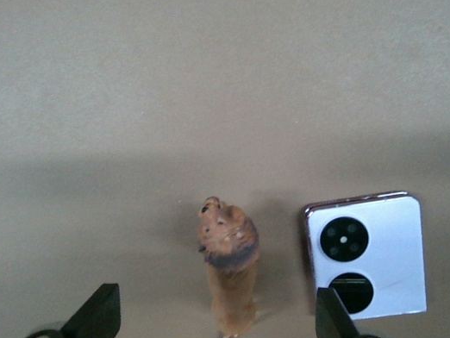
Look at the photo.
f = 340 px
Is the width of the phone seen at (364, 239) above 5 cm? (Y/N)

Y

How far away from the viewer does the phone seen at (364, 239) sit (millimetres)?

219

